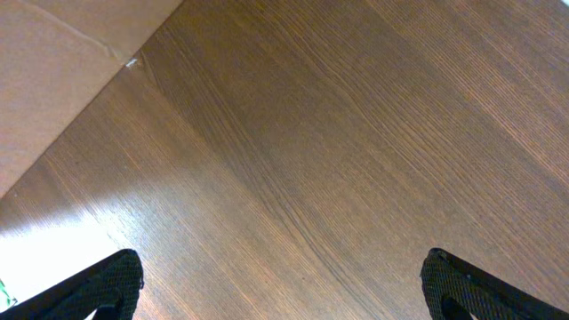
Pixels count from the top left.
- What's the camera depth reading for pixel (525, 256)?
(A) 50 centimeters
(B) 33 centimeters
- B
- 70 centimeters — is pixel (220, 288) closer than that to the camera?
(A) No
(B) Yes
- B
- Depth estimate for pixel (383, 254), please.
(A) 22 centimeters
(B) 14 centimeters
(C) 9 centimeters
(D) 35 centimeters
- D
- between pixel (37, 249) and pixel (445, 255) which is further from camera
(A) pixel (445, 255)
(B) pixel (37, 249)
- B
